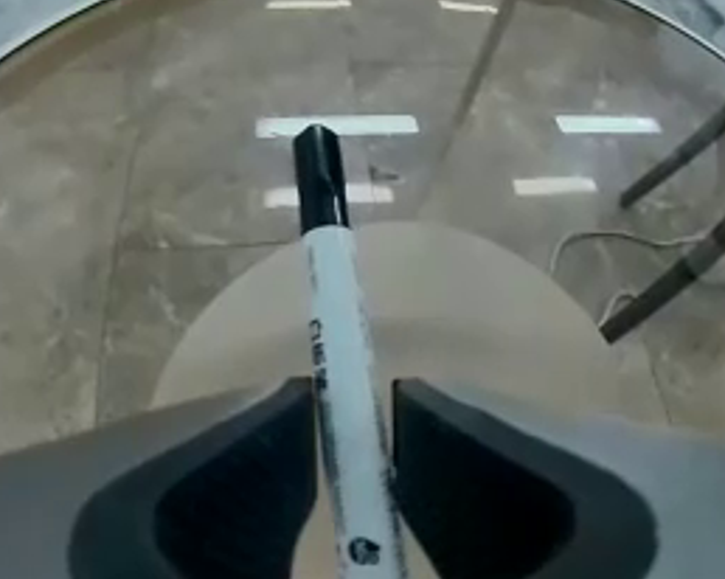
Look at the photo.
Seen from the camera, the spot at pixel <439, 361> lies at a depth of 385mm.
The distance from the camera to the spot at pixel <321, 394> is 112mm.
The spot at pixel <23, 54> lies at a distance from the spot at pixel <518, 423> of about 241mm.
Measured in 3D, the distance from the spot at pixel <200, 363> to the spot at pixel <321, 394> is 275mm.
From the look of it, the spot at pixel <23, 54> is 148mm from the camera.
Of the spot at pixel <532, 4> and the spot at pixel <60, 23>, the one farther from the camera is the spot at pixel <532, 4>.
The camera depth at the spot at pixel <518, 423> is 76mm.
The picture puts the spot at pixel <200, 363> at a depth of 355mm.
